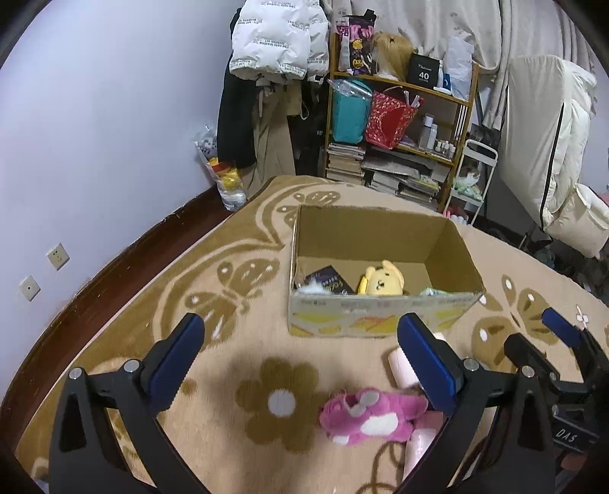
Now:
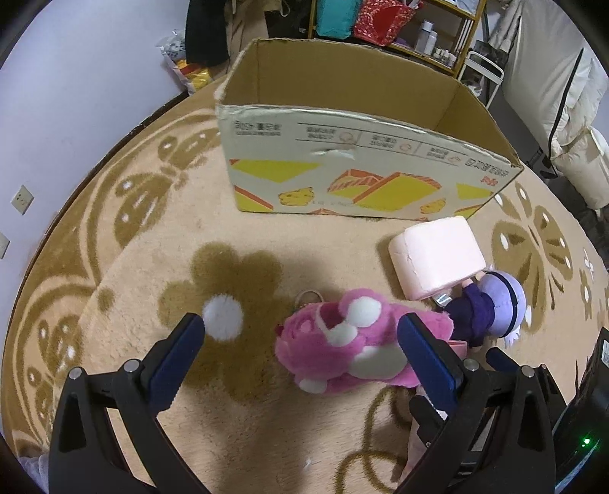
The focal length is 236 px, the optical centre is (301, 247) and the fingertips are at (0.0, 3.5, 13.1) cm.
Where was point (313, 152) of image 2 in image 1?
[342, 311]
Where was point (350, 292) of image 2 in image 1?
[363, 388]
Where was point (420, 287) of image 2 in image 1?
[407, 381]
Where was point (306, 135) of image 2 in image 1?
[340, 306]
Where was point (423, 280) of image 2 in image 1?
[409, 378]
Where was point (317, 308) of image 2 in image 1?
[343, 397]
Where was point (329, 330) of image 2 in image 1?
[350, 408]
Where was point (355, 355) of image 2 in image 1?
[365, 421]
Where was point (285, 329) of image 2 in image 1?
[325, 408]
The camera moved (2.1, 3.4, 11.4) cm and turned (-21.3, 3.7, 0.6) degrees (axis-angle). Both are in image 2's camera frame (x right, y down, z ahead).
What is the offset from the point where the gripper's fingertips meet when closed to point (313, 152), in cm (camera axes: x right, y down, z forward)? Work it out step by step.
Match in image 1: (342, 311)
Lens distortion: too large to triangulate
Depth ≈ 13.5 cm
Right of the camera ≈ 0.7 cm
Down from the camera ≈ -5.8 cm
Offset = (right, down, depth) - fingertips = (0.7, -5.8, 13.5) - (0.0, 3.5, 13.1) = (0.7, -9.3, 0.4) cm
Between the fingers? no
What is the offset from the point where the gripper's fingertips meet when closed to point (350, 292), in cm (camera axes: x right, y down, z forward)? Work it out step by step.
Match in image 1: (363, 388)
Lens distortion: too large to triangulate
Depth ≈ 12.4 cm
Right of the camera = (x - centre x) × depth / focal length = (350 - 301) × 12.4 / 236 = 2.6 cm
Down from the camera = (y - centre y) × depth / focal length = (292 - 247) × 12.4 / 236 = 2.4 cm
Offset = (right, down, depth) - fingertips = (2.6, 2.4, 12.4) - (0.0, 3.5, 13.1) = (2.6, -1.1, -0.7) cm
Between the fingers? maybe
